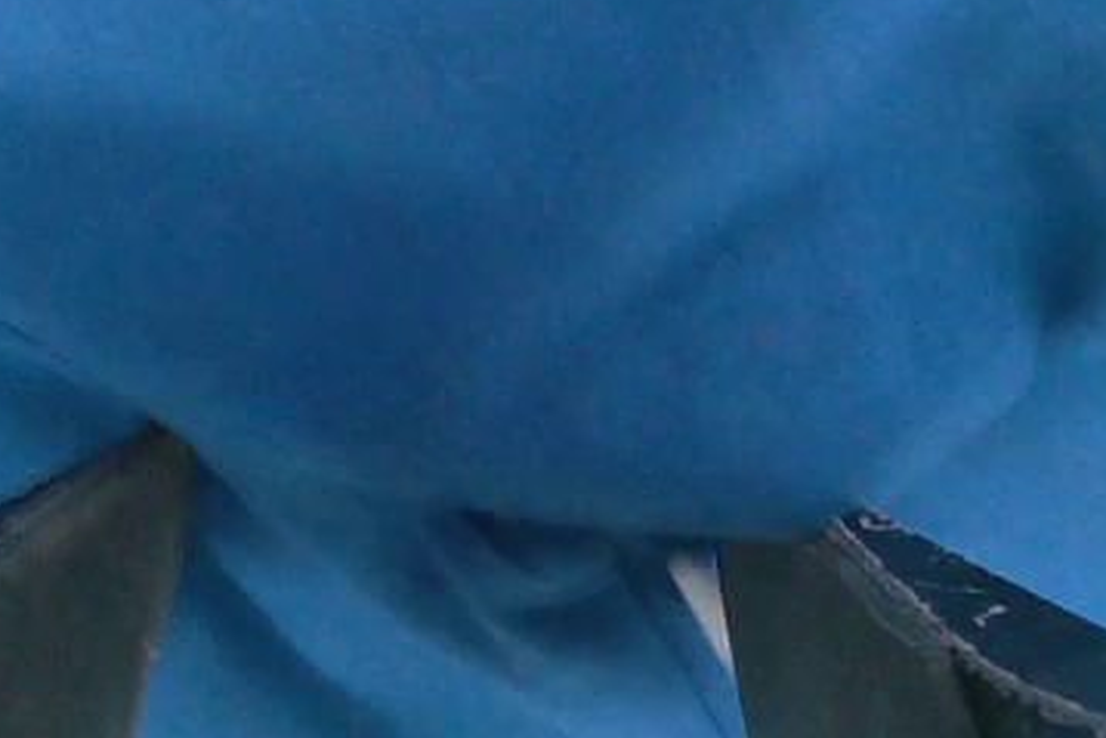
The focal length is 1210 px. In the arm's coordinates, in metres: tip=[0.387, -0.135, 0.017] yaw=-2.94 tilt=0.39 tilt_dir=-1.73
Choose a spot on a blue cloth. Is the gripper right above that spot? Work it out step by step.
Blue cloth: at (613, 57)
Spot straight below the gripper: (441, 447)
Offset right in the image: about 0.018 m
Offset up in the image: about 0.049 m
Image right, in the arm's axes = (cos(yaw), sin(yaw)) = (cos(-2.94), sin(-2.94)) = (-0.980, -0.200)
Image up, in the arm's axes = (-sin(yaw), cos(yaw)) = (0.200, -0.980)
Move = offset right * image right + offset up * image up = 0.018 * (-0.980, -0.200) + 0.049 * (0.200, -0.980) = (-0.008, -0.052) m
Goal = tip + move = (0.387, -0.135) + (-0.008, -0.052) = (0.379, -0.187) m
Length of the move = sqrt((-0.008)^2 + (-0.052)^2) = 0.053 m
Lined up (within 0.02 m)? 0.053 >= 0.02, so no
